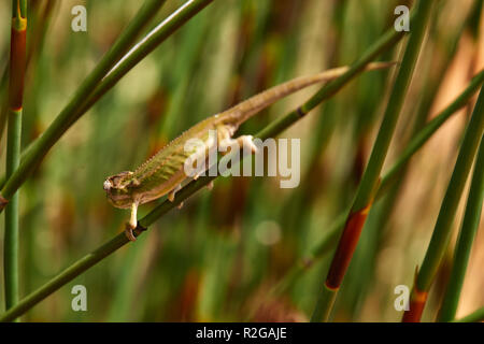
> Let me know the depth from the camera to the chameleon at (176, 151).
Approximately 36.2 centimeters.
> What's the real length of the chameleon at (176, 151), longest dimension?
Approximately 12.0 centimeters.
